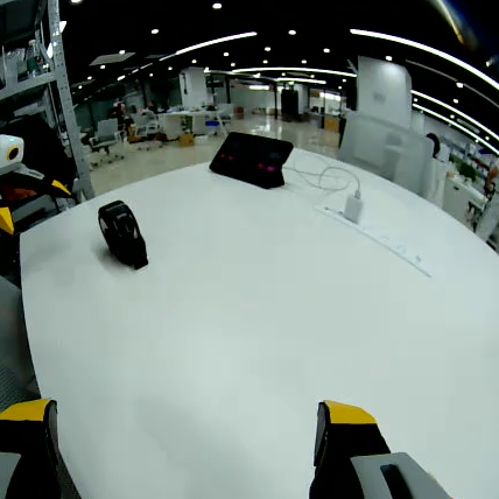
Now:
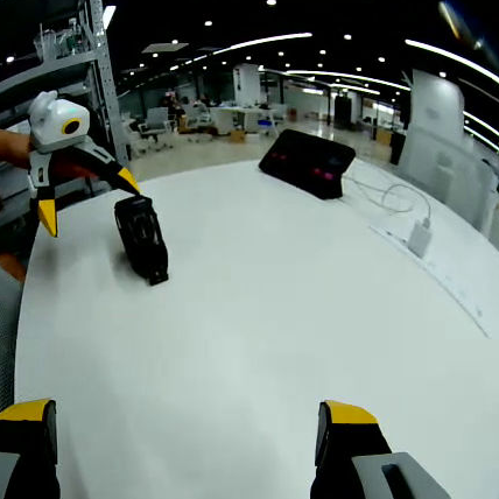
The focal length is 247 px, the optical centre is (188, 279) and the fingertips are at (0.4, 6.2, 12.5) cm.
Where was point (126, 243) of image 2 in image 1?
[109, 240]
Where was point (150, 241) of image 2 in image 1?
[131, 236]
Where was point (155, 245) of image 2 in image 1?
[135, 238]
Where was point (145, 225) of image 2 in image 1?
[127, 222]
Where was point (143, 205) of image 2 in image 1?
[123, 207]
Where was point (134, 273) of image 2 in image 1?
[119, 262]
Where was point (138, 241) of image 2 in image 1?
[122, 236]
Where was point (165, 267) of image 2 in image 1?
[145, 255]
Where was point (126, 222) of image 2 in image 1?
[111, 221]
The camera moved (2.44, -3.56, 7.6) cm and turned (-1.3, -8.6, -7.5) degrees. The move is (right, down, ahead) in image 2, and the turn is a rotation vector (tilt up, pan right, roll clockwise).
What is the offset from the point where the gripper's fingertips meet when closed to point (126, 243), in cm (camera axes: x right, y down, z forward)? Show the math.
In image 1: (109, 240)
Lens distortion: small
Without the rotation = (109, 240) rotated by (1.3, 8.6, 7.5) degrees = (154, 228)
Shift in x = 154 - 126 = 28 px
Pixels from centre = 154 - 188 = -34 px
Depth = (focal length * move right - pixels from centre * move ahead) / shift = (247 * 2.44 - (-34) * 7.6) / 28 = (602.68 - (-258.4)) / 28 = 861.08 / 28 = 30.8 cm
Right of the camera: about -7.9 cm
Down from the camera: about -4.7 cm
From the fingertips = (right, down, depth) - fingertips = (-7.9, -4.7, 30.8) - (0.4, 6.2, 12.5) = (-8.3, -10.9, 18.3) cm
Would closing now pinch that exact spot? no
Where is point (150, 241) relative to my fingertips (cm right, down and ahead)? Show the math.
In image 1: (131, 236)
Lens distortion: too large to triangulate
Depth: about 29.2 cm
Right of the camera = (x - centre x) * depth / focal length = (150 - 188) * 29.2 / 247 = -4.5 cm
Down from the camera = (y - centre y) * depth / focal length = (241 - 279) * 29.2 / 247 = -4.5 cm
From the fingertips = (right, down, depth) - fingertips = (-4.5, -4.5, 29.2) - (0.4, 6.2, 12.5) = (-4.9, -10.7, 16.7) cm
Would closing now pinch that exact spot? no
